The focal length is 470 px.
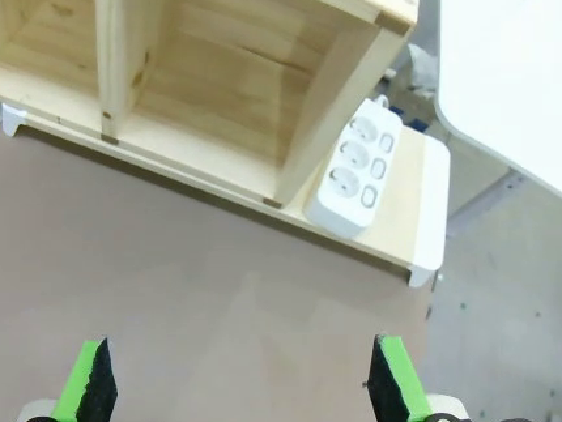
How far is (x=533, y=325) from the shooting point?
1816 millimetres

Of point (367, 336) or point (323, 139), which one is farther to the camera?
point (367, 336)

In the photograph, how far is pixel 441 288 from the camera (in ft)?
5.701

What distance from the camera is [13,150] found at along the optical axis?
50.1cm

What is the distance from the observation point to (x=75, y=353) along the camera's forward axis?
43.7 centimetres

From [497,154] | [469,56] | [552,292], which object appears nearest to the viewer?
[497,154]

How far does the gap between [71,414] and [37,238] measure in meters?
0.434

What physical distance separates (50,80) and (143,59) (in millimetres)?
123

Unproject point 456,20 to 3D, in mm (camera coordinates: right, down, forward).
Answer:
(380, -403, 912)

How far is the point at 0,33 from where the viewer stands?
0.459 metres

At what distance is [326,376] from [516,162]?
53.7cm

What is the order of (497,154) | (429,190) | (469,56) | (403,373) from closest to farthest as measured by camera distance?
(403,373) → (429,190) → (497,154) → (469,56)

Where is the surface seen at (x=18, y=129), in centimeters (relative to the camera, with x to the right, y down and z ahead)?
(-31.8, -10.1, 51.4)

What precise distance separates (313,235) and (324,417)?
214 mm

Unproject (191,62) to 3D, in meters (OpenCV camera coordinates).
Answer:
(-0.105, -0.180, 0.546)

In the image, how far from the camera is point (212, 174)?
1.607 ft

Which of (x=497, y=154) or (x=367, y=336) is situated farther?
(x=497, y=154)

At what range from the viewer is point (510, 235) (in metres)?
1.970

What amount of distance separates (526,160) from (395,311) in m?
0.441

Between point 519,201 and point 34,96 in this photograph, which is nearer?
point 34,96

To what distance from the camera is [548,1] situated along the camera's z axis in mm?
1165

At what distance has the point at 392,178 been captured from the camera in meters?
0.591

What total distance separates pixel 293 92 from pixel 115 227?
0.268 m
